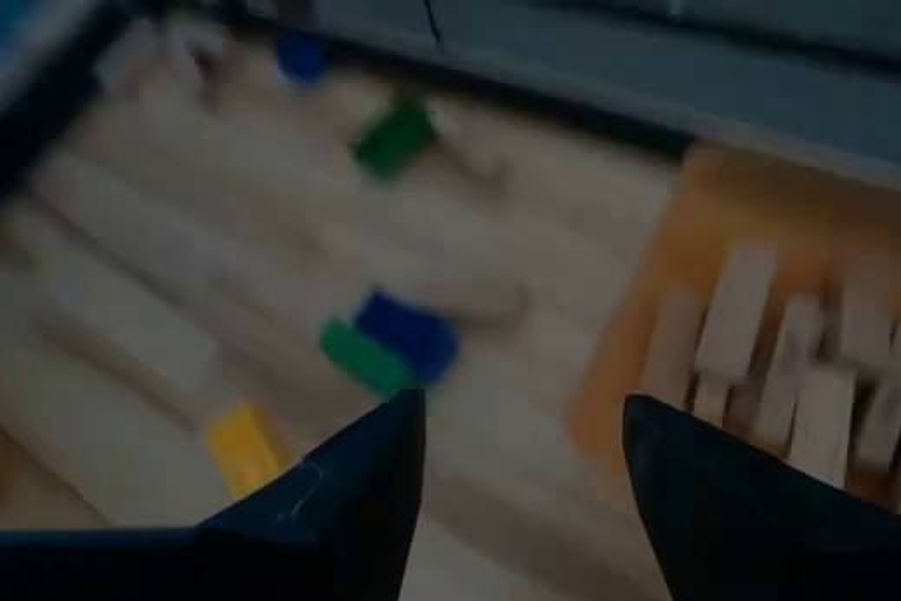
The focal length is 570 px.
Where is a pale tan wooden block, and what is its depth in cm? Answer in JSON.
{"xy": [740, 297], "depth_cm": 29.3}
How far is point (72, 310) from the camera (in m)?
0.446
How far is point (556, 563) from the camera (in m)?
0.301
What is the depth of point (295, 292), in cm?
40.6
